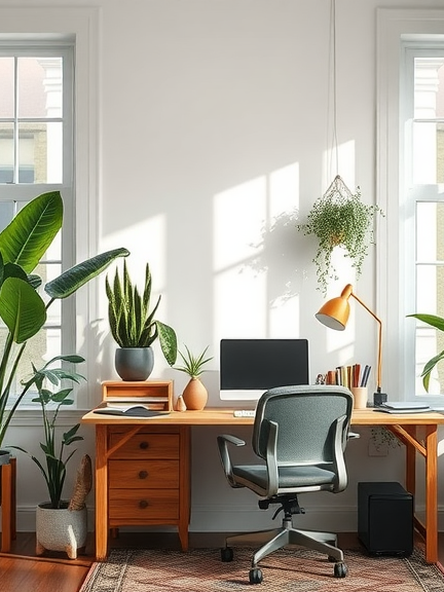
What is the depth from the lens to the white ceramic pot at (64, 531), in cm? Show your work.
Edges: (69, 509), (69, 558)
Real span parallel to the image plane ≈ 24.0 cm
Apparent span = 558 - 509 = 49 px
Focal length ≈ 890 px
Distance from the camera = focal length · real span / apparent span = 890 · 24.0 / 49 = 435.9 cm
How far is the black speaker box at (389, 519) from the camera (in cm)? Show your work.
Edges: (385, 481), (385, 555)
Real span parallel to the image plane ≈ 35.5 cm
Apparent span = 555 - 481 = 74 px
Distance from the camera = focal length · real span / apparent span = 890 · 35.5 / 74 = 427.0 cm
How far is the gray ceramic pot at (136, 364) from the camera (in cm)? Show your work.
Edges: (114, 364), (154, 364)
Real span parallel to the image plane ≈ 20.4 cm
Apparent span = 154 - 114 = 40 px
Distance from the camera = focal length · real span / apparent span = 890 · 20.4 / 40 = 453.9 cm
